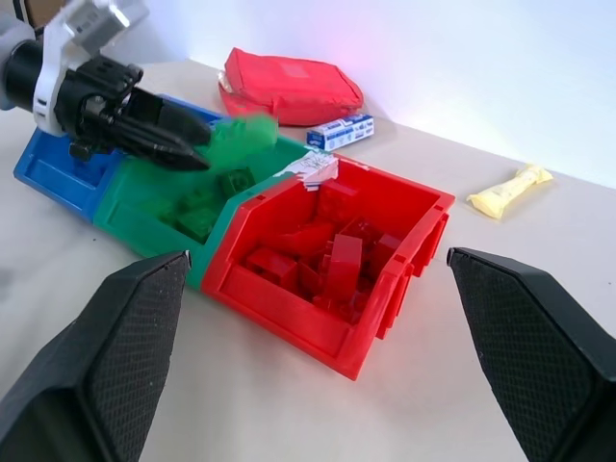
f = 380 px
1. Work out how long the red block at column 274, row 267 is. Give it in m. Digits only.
0.037
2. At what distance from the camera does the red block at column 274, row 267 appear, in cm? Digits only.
25.9
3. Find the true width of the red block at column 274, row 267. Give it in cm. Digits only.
2.0
